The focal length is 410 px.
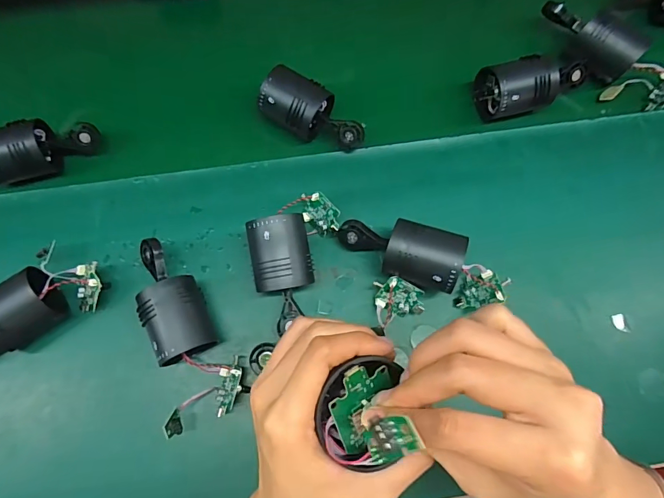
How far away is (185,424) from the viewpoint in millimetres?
365

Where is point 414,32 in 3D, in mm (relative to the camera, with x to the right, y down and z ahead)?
(197, -523, 1015)

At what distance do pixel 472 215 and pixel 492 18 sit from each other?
0.70 metres

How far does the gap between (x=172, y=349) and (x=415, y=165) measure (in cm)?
31.1

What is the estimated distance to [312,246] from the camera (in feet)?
1.38

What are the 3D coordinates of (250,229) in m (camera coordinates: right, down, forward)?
(-0.075, -0.018, 0.372)

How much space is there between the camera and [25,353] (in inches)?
14.93

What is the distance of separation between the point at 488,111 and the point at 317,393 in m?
0.40

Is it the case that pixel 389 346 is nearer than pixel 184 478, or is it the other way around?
pixel 389 346

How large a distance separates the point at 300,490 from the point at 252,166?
32.3 cm

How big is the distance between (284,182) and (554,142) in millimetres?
300

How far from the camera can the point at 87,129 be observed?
42.0 cm

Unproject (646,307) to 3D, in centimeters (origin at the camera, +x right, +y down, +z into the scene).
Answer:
(30.8, 5.7, 43.0)

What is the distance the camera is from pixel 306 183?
45.0cm

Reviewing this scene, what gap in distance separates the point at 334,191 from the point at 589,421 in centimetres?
33.3

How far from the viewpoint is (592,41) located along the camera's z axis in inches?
19.19

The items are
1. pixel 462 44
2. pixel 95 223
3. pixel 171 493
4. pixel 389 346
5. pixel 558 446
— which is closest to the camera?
pixel 558 446

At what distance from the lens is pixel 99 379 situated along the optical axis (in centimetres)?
37.6

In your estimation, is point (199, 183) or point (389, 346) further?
point (199, 183)

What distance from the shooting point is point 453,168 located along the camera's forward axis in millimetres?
465

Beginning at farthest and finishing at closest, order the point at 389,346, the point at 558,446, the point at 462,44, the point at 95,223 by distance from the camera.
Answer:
1. the point at 462,44
2. the point at 95,223
3. the point at 389,346
4. the point at 558,446

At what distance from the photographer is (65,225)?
40.7 cm
